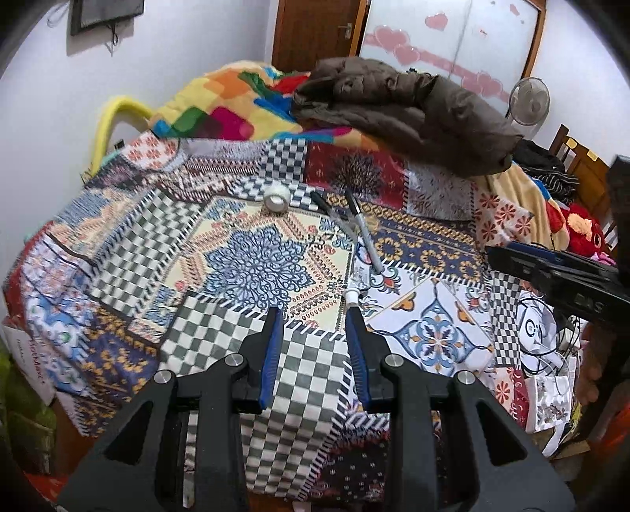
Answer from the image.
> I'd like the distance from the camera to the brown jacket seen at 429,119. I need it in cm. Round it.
I'd estimate 36 centimeters.
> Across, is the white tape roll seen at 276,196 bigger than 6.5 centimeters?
Nope
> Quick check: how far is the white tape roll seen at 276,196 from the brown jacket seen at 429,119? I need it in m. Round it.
My estimate is 0.32 meters.
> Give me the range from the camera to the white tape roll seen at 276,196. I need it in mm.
322 millimeters, roughly.
